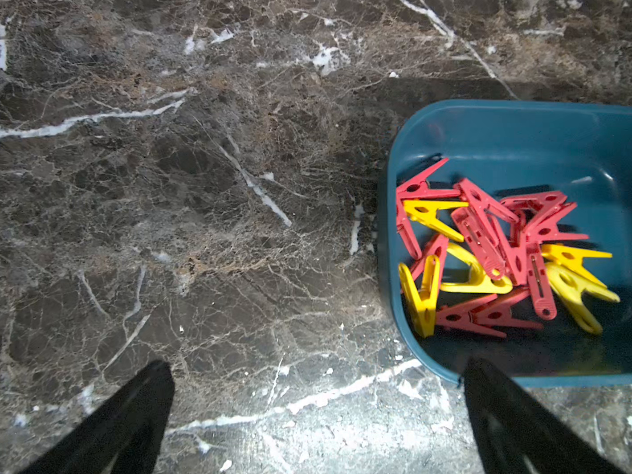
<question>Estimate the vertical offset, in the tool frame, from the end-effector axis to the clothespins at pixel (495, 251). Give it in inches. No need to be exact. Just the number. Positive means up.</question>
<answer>-2</answer>
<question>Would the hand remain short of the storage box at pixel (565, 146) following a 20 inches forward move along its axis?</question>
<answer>No.</answer>
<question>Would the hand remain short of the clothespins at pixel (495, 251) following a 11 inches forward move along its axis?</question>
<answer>No.</answer>
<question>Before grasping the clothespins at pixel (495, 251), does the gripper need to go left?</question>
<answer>No.</answer>
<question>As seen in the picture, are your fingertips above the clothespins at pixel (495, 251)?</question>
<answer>No.</answer>
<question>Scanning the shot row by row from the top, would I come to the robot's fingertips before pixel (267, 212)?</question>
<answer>No.</answer>
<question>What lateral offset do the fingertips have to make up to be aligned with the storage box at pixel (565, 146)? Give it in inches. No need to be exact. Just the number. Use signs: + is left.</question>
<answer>-8</answer>
